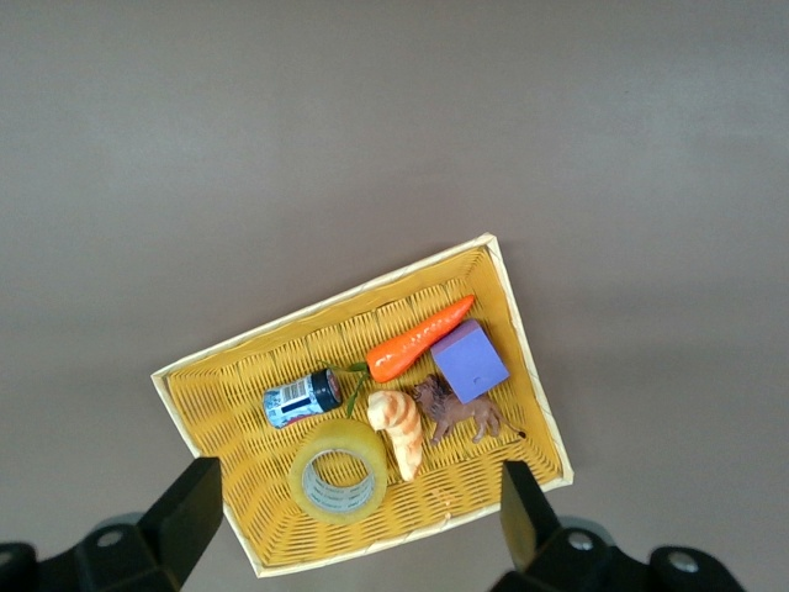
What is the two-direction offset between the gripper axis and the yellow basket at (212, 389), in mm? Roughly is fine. Left by 203 millimetres; down by 93 millimetres
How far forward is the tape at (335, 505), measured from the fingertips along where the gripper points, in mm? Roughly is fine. 372 millimetres
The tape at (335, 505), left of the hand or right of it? Left
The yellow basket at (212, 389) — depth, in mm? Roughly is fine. 559 millimetres
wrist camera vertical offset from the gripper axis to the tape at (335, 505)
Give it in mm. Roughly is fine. Down by 228 millimetres
